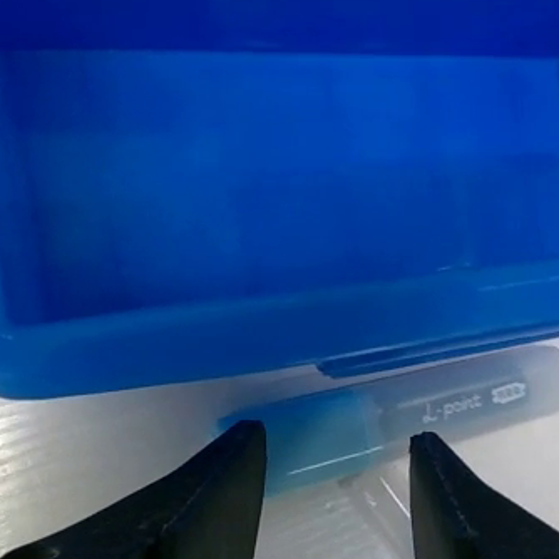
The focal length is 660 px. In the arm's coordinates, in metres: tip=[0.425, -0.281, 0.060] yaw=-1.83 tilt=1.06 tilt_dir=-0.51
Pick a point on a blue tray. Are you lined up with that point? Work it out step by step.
Blue tray: pixel (176, 171)
Where the gripper would land if it went straight down: (293, 443)
Error right in the image ~ -0.033 m
Error up in the image ~ 0.074 m
Image right, in the arm's axes = (cos(yaw), sin(yaw)) = (cos(-1.83), sin(-1.83)) = (-0.256, -0.967)
Image up, in the arm's axes = (-sin(yaw), cos(yaw)) = (0.967, -0.256)
Move = error right * image right + error up * image up = -0.033 * (-0.256, -0.967) + 0.074 * (0.967, -0.256) = (0.080, 0.013) m
Target = tip + move = (0.425, -0.281) + (0.080, 0.013) = (0.505, -0.268) m
Distance to move = sqrt(0.080**2 + 0.013**2) = 0.081 m
Lined up (within 0.02 m)? 0.081 >= 0.02, so no
